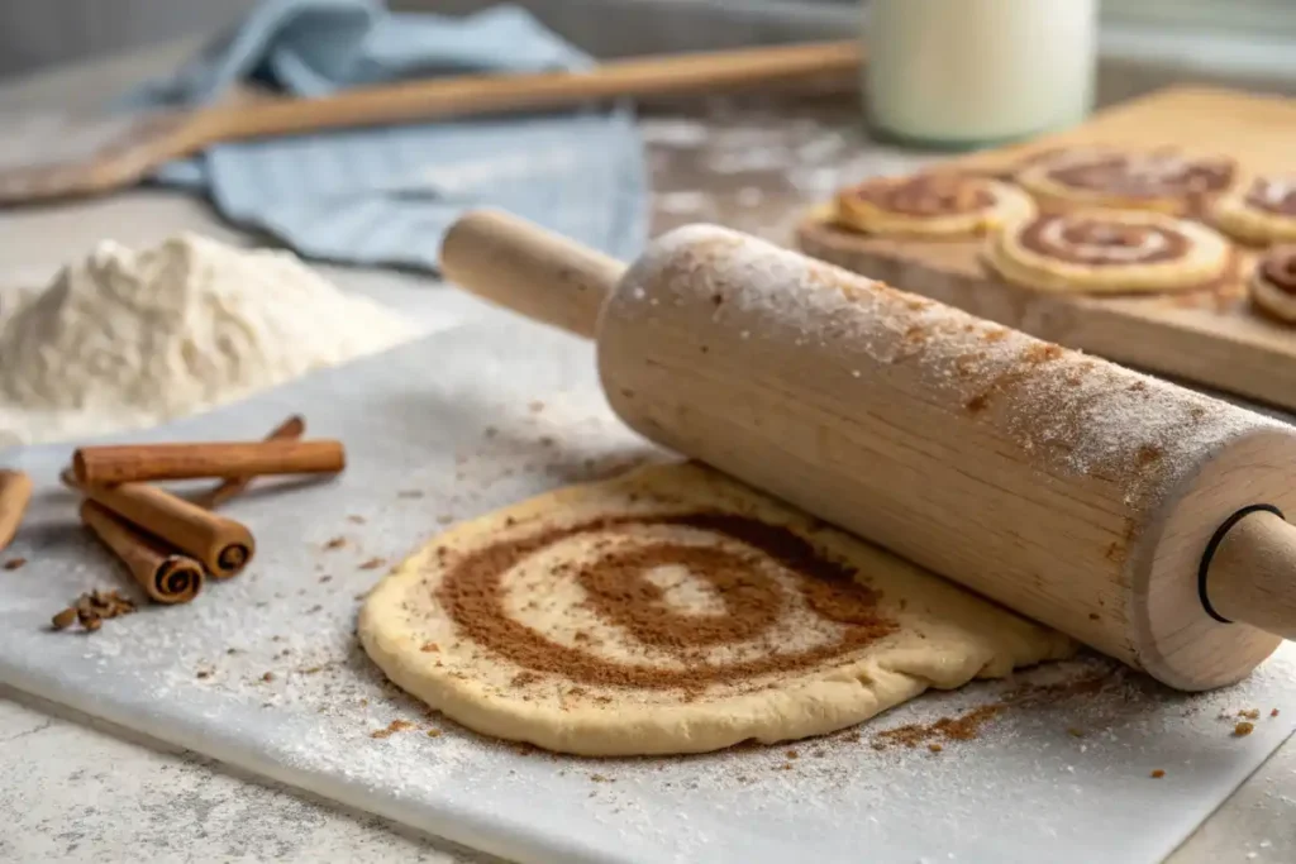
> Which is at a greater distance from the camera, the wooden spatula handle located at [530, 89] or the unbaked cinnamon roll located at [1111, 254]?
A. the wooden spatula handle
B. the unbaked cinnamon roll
A
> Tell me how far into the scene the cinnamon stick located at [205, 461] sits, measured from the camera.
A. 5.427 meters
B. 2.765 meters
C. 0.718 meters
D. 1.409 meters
C
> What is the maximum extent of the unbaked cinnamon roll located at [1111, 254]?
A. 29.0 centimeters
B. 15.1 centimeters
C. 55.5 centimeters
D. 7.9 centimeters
D
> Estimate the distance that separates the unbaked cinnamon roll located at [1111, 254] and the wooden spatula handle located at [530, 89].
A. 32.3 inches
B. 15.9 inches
B
